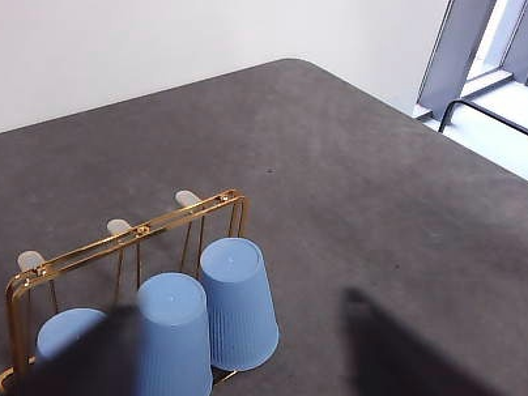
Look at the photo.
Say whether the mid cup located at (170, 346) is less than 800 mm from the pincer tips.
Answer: yes
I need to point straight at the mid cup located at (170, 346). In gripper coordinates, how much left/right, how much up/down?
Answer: left 59 mm, down 226 mm
